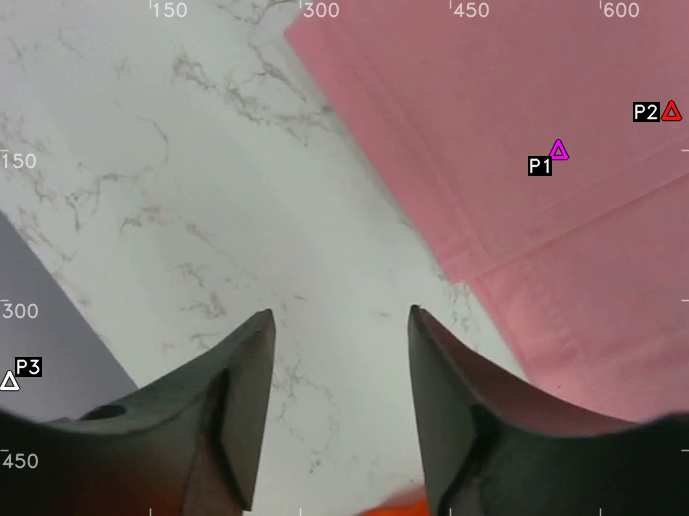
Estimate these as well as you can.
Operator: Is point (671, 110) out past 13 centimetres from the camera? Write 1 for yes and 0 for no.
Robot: 1
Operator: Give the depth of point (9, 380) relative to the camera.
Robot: Roughly 33.3 centimetres
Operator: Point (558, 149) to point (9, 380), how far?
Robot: Roughly 37.5 centimetres
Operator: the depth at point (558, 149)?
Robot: Roughly 18.2 centimetres
